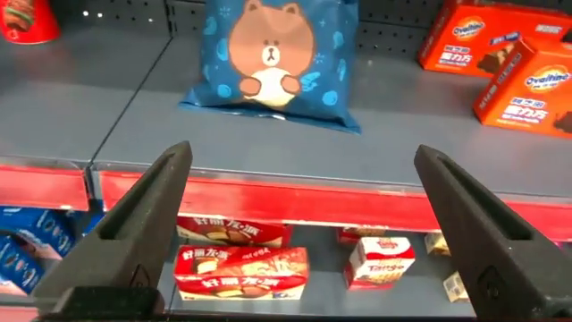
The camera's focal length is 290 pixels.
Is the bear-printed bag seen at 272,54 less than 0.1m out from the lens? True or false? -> False
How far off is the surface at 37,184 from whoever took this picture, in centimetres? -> 26.6cm or so.
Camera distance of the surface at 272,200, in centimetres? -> Approximately 26.9cm.
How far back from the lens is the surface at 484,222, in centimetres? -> It's 8.1cm away.
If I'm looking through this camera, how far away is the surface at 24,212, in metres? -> It's about 0.508m away.
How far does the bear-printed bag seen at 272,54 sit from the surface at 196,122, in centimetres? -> Around 10.7cm, point to point.
